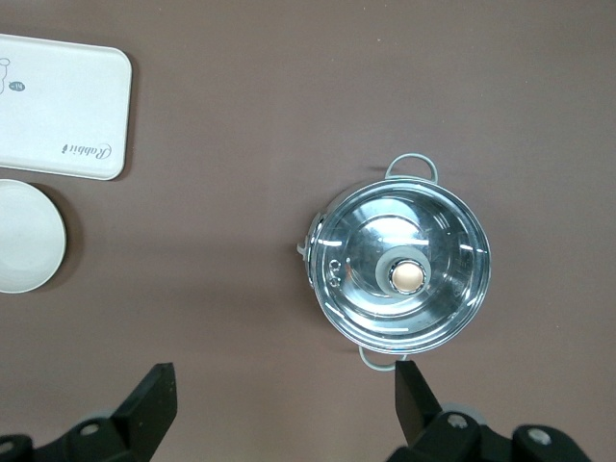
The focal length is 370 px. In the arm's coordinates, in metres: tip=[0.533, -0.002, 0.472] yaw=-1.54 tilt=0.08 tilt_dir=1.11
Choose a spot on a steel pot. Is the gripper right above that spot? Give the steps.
Steel pot: pixel (404, 269)
Where the gripper would land: (317, 256)
Error right in the picture ≈ 0.107 m
Error up in the picture ≈ -0.009 m
Picture right, in the arm's axes = (cos(yaw), sin(yaw)) = (cos(-1.54), sin(-1.54)) = (0.031, -1.000)
Picture up, in the arm's axes = (-sin(yaw), cos(yaw)) = (1.000, 0.031)
Move = error right * picture right + error up * picture up = 0.107 * (0.031, -1.000) + (-0.009) * (1.000, 0.031) = (-0.006, -0.107) m
New position = tip + move = (0.533, -0.002) + (-0.006, -0.107) = (0.527, -0.109) m
Length of the move = sqrt((-0.006)^2 + (-0.107)^2) = 0.107 m
Lined up (within 0.02 m)? 0.107 >= 0.02, so no
